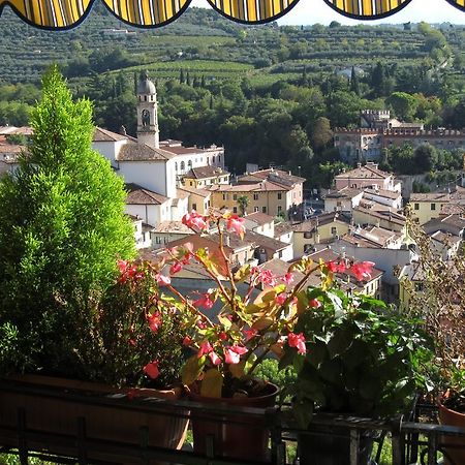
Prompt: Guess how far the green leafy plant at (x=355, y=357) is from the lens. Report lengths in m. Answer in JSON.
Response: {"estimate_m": 3.281}

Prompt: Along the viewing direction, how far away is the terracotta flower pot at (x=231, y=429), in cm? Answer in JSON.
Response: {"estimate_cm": 331.9}

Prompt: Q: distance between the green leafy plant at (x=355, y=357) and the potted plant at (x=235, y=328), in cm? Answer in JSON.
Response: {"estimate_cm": 34.4}

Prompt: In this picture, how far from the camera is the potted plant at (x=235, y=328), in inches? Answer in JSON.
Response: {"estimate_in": 131.6}

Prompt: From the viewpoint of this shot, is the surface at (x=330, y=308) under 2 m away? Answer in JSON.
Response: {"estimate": false}

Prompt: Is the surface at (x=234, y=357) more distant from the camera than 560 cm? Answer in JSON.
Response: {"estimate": false}

